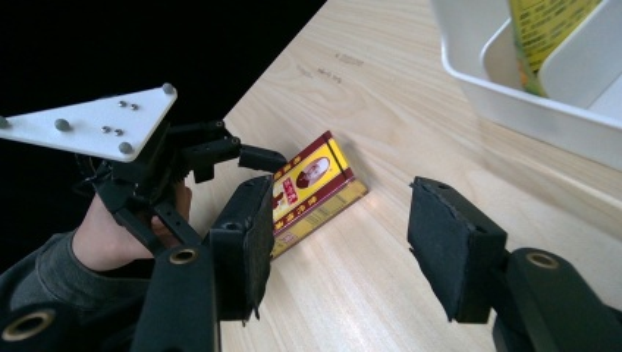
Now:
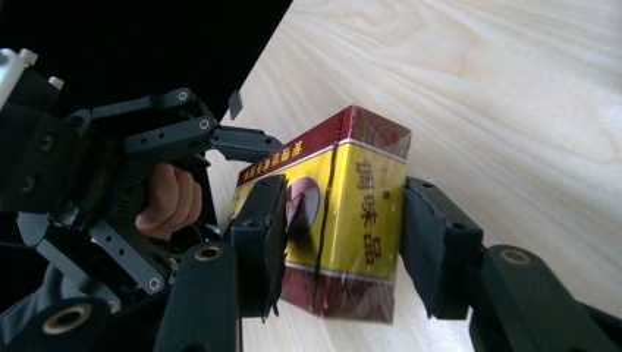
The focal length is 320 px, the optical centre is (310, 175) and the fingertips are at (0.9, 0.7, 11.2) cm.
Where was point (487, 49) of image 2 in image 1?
[407, 129]
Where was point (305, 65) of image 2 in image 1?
[271, 123]
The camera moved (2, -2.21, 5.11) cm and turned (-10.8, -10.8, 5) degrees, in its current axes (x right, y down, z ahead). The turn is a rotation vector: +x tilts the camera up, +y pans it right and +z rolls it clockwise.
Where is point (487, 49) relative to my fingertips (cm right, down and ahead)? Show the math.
In image 1: (407, 129)
Lens distortion: small, but the point shifts too little to triangulate reliably
Depth ≈ 16.2 cm
Right of the camera = (x − centre x) × depth ÷ focal length = (487 − 310) × 16.2 ÷ 320 = 9.0 cm
Down from the camera = (y − centre y) × depth ÷ focal length = (49 − 175) × 16.2 ÷ 320 = -6.4 cm
Offset = (right, down, depth) − fingertips = (9.0, -6.4, 16.2) − (0.9, 0.7, 11.2) = (8.1, -7.1, 5.0) cm
Between the fingers? no
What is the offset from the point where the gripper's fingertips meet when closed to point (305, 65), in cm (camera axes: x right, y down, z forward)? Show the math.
In image 1: (271, 123)
Lens distortion: small
Corrected for the turn = (271, 123) rotated by (10.8, 10.8, -5) degrees = (324, 60)
Parallax in x = 324 − 305 = 19 px
Pixels from centre = 324 − 310 = 14 px
Depth = (focal length × move right − pixels from centre × move ahead) ÷ parallax = (320 × 2 − 14 × 5.11) ÷ 19 = (640 − 71.54) ÷ 19 = 568.46 ÷ 19 = 29.9 cm
Right of the camera = (x − centre x) × depth ÷ focal length = (305 − 310) × 29.9 ÷ 320 = -0.5 cm
Down from the camera = (y − centre y) × depth ÷ focal length = (65 − 175) × 29.9 ÷ 320 = -10.3 cm
Offset = (right, down, depth) − fingertips = (-0.5, -10.3, 29.9) − (0.9, 0.7, 11.2) = (-1.4, -11.0, 18.7) cm
Between the fingers? no
